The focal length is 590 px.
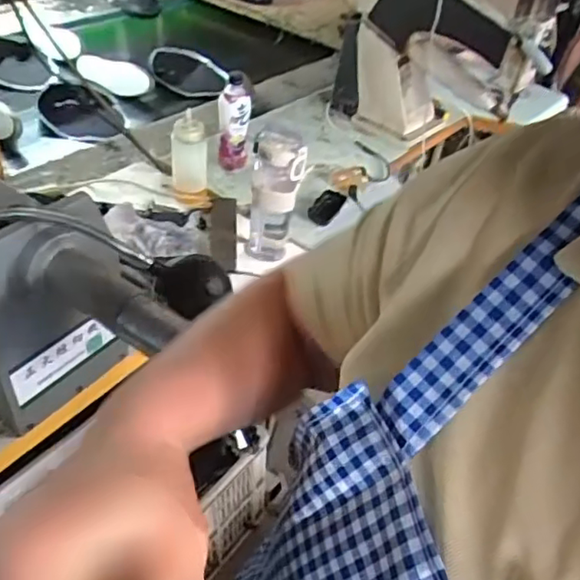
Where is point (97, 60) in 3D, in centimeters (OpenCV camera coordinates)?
(-59.3, -70.7, 182.8)

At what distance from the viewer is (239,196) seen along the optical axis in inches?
49.51

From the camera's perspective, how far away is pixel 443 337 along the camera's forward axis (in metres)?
0.238

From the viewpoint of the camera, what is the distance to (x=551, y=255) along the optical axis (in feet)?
0.740

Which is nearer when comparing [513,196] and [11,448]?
[513,196]

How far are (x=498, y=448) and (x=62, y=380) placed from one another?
0.738 meters

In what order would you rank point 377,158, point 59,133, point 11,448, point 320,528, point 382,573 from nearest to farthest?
point 382,573, point 320,528, point 11,448, point 377,158, point 59,133

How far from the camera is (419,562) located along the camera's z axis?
0.221m

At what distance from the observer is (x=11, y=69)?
6.181 feet

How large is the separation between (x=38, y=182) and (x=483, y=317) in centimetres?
132.6

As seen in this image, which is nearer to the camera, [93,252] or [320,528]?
[320,528]

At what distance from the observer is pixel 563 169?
239 millimetres

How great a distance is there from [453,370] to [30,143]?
163.0 centimetres

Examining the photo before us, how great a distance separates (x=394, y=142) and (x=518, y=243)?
4.503ft

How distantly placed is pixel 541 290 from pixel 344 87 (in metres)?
1.552

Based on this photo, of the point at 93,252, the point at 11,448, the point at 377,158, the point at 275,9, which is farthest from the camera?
the point at 275,9

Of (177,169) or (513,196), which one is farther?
(177,169)

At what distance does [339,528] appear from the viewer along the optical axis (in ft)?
0.846

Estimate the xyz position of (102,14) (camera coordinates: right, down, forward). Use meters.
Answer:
(-0.782, -1.150, 2.468)

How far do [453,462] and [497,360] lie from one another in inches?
1.68

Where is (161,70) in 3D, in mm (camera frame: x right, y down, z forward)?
(-442, -756, 2037)

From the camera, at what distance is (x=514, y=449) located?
21.2cm

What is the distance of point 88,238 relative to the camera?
65.6 cm
